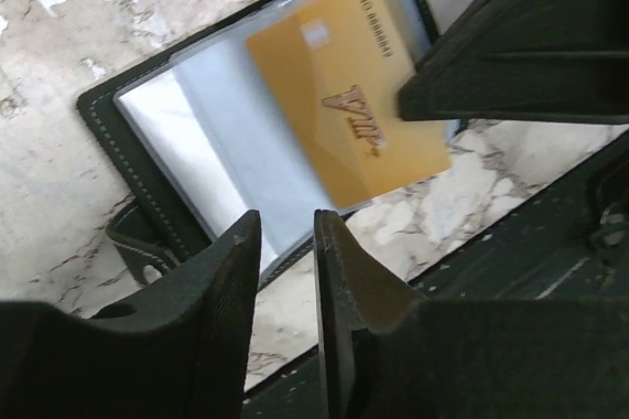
Input: To put the card holder at column 155, row 228 where the gold card at column 331, row 55 is, should it go right or left in the photo?
Output: Right.
Input: Is the gold card at column 331, row 55 under 10 cm across? (Y/N)
Output: Y.
Input: If the card holder at column 155, row 228 is your reference, is the gold card at column 331, row 55 up or down in this image?
Output: Up.
